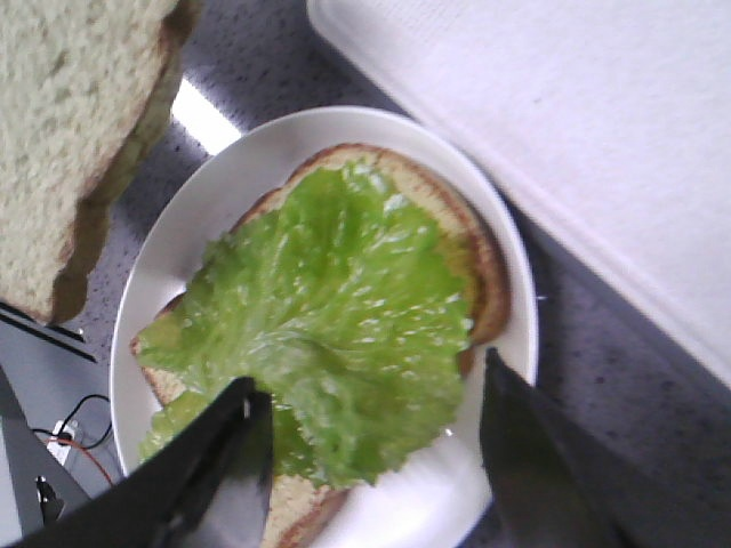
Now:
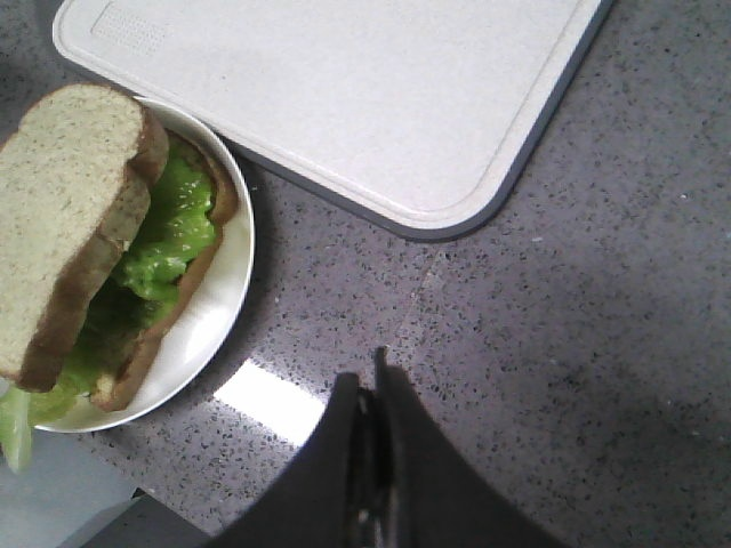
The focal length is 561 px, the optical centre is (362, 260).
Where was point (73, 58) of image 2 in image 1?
[326, 33]
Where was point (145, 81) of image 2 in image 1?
[415, 86]
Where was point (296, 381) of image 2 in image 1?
out of view
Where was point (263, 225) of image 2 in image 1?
[544, 366]
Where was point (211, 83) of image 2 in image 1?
[515, 107]
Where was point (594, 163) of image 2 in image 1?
out of view
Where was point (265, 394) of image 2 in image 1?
out of view
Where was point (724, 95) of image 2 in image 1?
out of view
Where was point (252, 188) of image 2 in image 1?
[541, 298]
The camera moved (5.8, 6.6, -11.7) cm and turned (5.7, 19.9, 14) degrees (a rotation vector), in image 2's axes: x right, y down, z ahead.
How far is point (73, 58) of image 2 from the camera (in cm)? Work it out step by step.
Match in image 1: (326, 33)
Lens distortion: small
Without the rotation = (326, 33) rotated by (-5.7, -19.9, -14) degrees = (71, 117)
Shift in y = 117 - 58 = 59 px
Pixels from centre = 117 - 260 = -143 px
Depth = (focal length × move down - pixels from centre × move ahead) / shift = (561 × 6.6 - (-143) × (-11.7)) / 59 = (3702.6 - 1673.1) / 59 = 2029.5 / 59 = 34.4 cm
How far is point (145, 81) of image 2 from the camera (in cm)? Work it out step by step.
Match in image 1: (415, 86)
Lens distortion: small
Without the rotation = (415, 86) rotated by (-5.7, -19.9, -14) degrees = (182, 156)
Shift in y = 156 - 81 = 75 px
Pixels from centre = 156 - 260 = -104 px
Depth = (focal length × move down - pixels from centre × move ahead) / shift = (561 × 6.6 - (-104) × (-11.7)) / 75 = (3702.6 - 1216.8) / 75 = 2485.8 / 75 = 33.1 cm
